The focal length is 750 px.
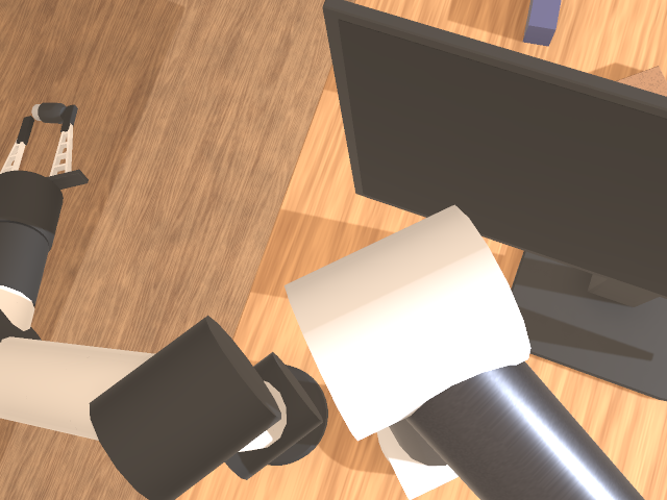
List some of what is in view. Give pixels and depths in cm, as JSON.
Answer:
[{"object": "plug", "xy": [49, 113], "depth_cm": 82.4}]

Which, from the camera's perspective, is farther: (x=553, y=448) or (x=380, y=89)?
(x=380, y=89)

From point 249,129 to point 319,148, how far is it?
711 millimetres

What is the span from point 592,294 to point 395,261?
59.7 centimetres

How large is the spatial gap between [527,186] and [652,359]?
0.39 metres

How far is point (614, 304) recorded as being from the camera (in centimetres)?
86.6

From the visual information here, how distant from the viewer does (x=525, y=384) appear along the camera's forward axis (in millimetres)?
359

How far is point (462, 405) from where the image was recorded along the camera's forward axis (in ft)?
1.14

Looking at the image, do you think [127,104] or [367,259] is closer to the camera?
[367,259]

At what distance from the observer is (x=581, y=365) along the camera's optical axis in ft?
2.80

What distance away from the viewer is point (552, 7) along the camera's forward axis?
2.996 feet

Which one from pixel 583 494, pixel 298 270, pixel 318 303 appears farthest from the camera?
pixel 298 270

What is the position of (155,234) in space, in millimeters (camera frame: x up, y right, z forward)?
(32, -379, 1591)

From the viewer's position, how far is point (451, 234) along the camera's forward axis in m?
0.34

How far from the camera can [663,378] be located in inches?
33.25

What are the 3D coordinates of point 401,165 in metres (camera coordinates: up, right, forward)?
(0.073, 0.059, 0.641)

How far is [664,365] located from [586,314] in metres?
0.10

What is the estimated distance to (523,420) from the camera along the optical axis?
353 millimetres
